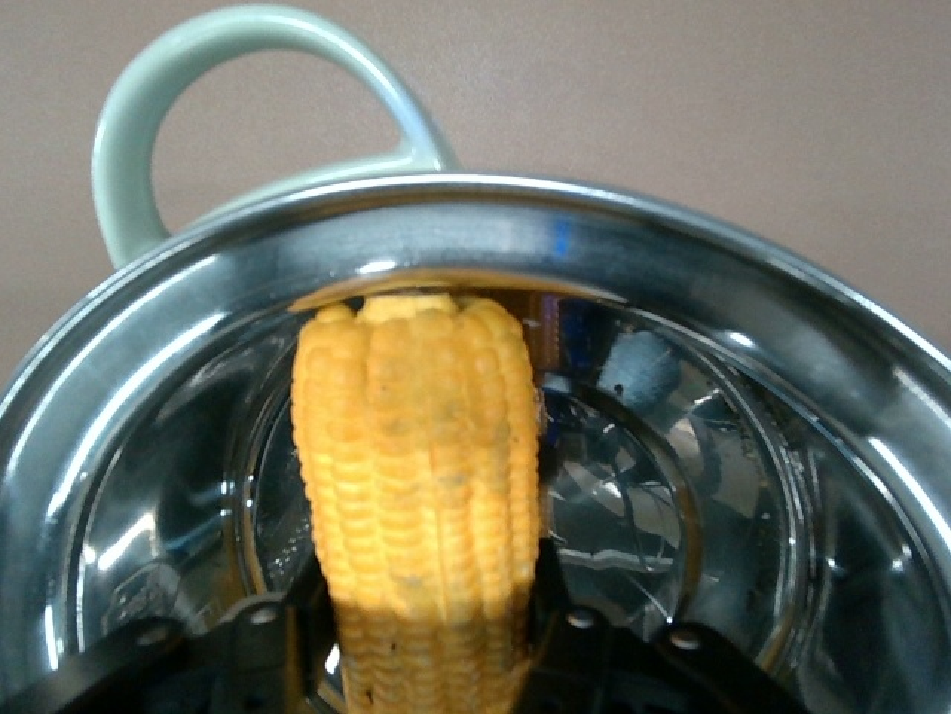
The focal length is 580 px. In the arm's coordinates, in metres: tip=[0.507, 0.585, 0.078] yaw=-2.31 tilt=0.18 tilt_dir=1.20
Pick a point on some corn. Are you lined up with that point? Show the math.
Corn: pixel (413, 412)
Where the gripper would land: (441, 568)
Gap right in the image ≈ 0.007 m (as if seen from straight overhead; perspective puts the point's pixel left of the landing spot)
Gap up in the image ≈ 0.061 m
Image right, in the arm's axes = (cos(yaw), sin(yaw)) = (cos(-2.31), sin(-2.31)) = (-0.674, -0.739)
Image up, in the arm's axes = (-sin(yaw), cos(yaw)) = (0.739, -0.674)
Move = gap right * image right + gap up * image up = 0.007 * (-0.674, -0.739) + 0.061 * (0.739, -0.674) = (0.040, -0.046) m
Target = tip + move = (0.507, 0.585) + (0.040, -0.046) = (0.547, 0.539) m
Distance to move = sqrt(0.040^2 + (-0.046)^2) = 0.061 m
Lined up (within 0.02 m)? 0.061 >= 0.02, so no
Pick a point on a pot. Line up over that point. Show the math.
Pot: pixel (748, 445)
Where the gripper would land: (441, 568)
Gap right in the image ≈ 0.086 m
Gap up in the image ≈ 0.034 m
Image right, in the arm's axes = (cos(yaw), sin(yaw)) = (cos(-2.31), sin(-2.31)) = (-0.674, -0.739)
Image up, in the arm's axes = (-sin(yaw), cos(yaw)) = (0.739, -0.674)
Move = gap right * image right + gap up * image up = 0.086 * (-0.674, -0.739) + 0.034 * (0.739, -0.674) = (-0.033, -0.086) m
Target = tip + move = (0.507, 0.585) + (-0.033, -0.086) = (0.474, 0.499) m
Distance to move = sqrt((-0.033)^2 + (-0.086)^2) = 0.092 m
Lined up before moving (within 0.02 m)? 0.092 >= 0.02, so no
